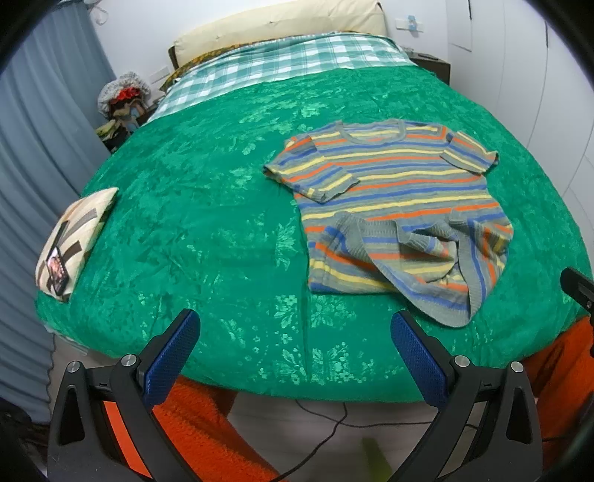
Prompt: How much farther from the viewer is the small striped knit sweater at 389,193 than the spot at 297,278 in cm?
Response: 4.8 cm

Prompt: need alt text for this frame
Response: Wrist-camera view of an open gripper facing a bed with a striped knit top laid out on it.

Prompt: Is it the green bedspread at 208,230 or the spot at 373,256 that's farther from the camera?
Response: The green bedspread at 208,230

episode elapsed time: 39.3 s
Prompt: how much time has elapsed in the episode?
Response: The episode has been running for 39.3 s.

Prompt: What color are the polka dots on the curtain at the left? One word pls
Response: Plain

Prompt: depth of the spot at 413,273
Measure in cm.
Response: 25.1 cm

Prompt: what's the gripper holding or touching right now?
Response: Nothing, the jaws are empty

